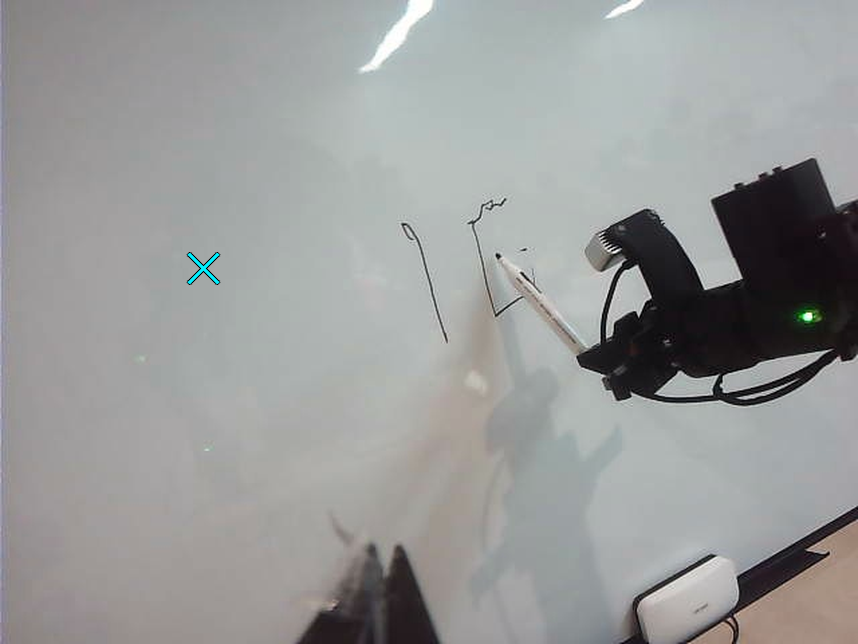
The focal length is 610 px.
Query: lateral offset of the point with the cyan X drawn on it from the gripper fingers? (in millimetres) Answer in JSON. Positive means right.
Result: {"right_mm": -183}
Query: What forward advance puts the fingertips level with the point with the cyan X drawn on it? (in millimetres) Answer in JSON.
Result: {"result_mm": 379}
